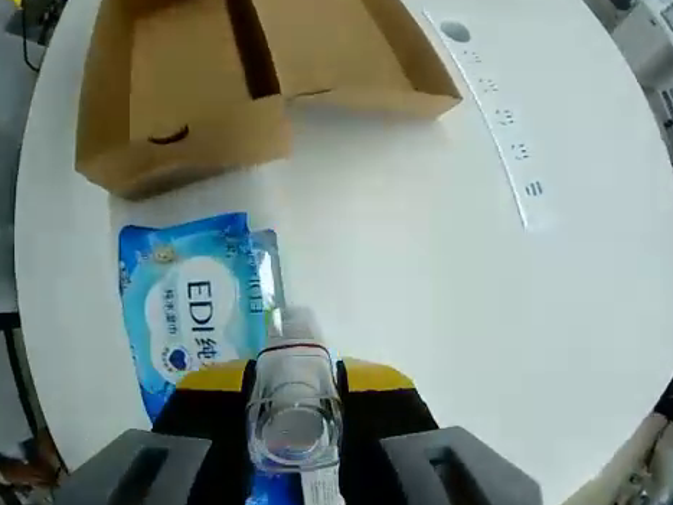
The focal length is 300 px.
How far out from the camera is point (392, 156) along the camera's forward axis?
0.850 feet

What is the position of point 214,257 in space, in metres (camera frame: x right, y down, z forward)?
(-0.086, 0.004, 0.201)

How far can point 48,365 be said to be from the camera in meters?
0.204

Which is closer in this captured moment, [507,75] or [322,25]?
[322,25]

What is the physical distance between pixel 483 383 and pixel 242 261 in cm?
24.1

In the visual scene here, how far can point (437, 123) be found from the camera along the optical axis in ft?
0.877

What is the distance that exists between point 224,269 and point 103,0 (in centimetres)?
32.8

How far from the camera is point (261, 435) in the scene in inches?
2.79

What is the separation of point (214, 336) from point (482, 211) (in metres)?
0.251

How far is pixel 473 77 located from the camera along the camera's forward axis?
0.280m

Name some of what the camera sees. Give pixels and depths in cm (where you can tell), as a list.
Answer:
- cardboard box [248,45]: 25.8 cm
- small clear bottle [294,422]
- blue soft pack [198,319]: 19.6 cm
- table [435,217]: 25.7 cm

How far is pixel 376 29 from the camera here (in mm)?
254

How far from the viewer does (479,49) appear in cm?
28.7

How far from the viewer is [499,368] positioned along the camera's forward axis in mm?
248

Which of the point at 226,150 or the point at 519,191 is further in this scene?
the point at 519,191

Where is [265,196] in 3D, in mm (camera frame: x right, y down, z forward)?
(-59, -46, 246)

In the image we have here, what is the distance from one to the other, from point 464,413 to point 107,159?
36.1cm
